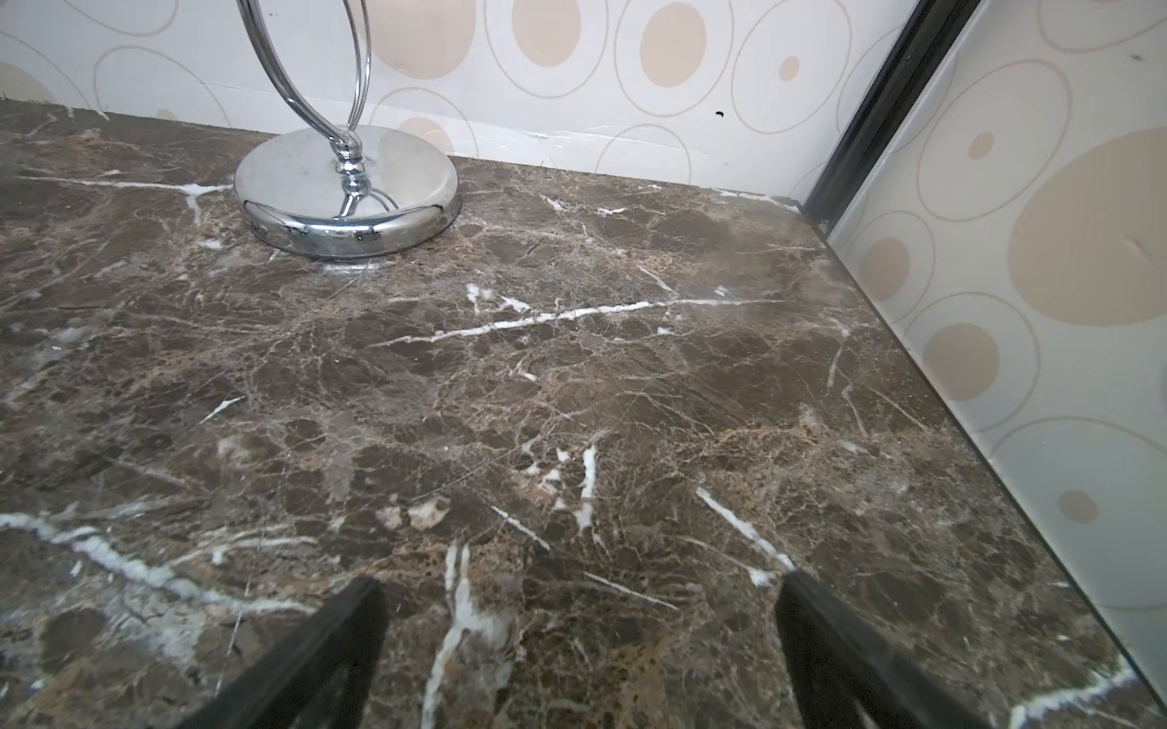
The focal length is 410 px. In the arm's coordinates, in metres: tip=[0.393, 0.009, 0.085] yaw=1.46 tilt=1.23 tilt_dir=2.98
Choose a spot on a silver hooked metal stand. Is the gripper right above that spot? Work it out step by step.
Silver hooked metal stand: pixel (345, 189)
Going straight down, the gripper lands at: (557, 662)
Offset right in the image ≈ -0.158 m
Offset up in the image ≈ 0.240 m
Image right, in the arm's axes = (cos(yaw), sin(yaw)) = (cos(1.46), sin(1.46)) = (0.111, 0.994)
Image up, in the arm's axes = (-sin(yaw), cos(yaw)) = (-0.994, 0.111)
Move = offset right · image right + offset up · image up = -0.158 · (0.111, 0.994) + 0.240 · (-0.994, 0.111) = (-0.256, -0.130) m
Goal = tip + move = (0.393, 0.009) + (-0.256, -0.130) = (0.137, -0.121) m
Distance to move = √((-0.256)² + (-0.130)²) = 0.287 m
Lined up (within 0.02 m)? 0.287 ≥ 0.02, so no
